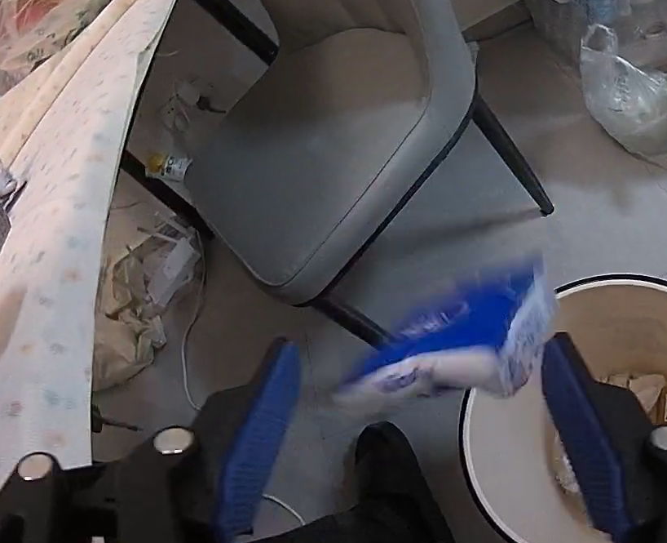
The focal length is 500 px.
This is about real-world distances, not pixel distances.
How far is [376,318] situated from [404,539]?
17.83 inches

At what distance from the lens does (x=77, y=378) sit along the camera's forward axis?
0.219 metres

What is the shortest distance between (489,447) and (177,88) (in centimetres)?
116.4

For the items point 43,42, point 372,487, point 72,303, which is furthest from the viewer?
point 372,487

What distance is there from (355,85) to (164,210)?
980 millimetres

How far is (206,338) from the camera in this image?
131.9 cm

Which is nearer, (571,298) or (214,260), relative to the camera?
(571,298)

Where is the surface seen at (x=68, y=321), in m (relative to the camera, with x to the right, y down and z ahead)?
(-0.136, 0.028, 0.230)

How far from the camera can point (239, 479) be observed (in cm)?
7.9

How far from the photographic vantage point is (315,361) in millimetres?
1058

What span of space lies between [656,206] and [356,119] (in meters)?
0.568

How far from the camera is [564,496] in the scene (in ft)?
1.674

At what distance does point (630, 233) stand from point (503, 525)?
0.640 m

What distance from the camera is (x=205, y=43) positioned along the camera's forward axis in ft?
3.767

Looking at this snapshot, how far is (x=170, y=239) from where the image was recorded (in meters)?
1.467

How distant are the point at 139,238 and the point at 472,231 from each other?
41.36 inches

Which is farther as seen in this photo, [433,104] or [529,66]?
[529,66]

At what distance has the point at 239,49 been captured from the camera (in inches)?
45.10

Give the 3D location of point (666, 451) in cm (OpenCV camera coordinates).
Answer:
(5.2, 3.1, 6.4)

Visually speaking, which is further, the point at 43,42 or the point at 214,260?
the point at 214,260

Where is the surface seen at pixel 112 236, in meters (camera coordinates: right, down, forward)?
(-0.707, -0.093, 1.489)

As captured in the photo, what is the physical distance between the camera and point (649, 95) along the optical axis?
66.8 cm

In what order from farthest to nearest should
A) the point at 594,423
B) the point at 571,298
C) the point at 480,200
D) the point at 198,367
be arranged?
the point at 198,367 → the point at 480,200 → the point at 571,298 → the point at 594,423
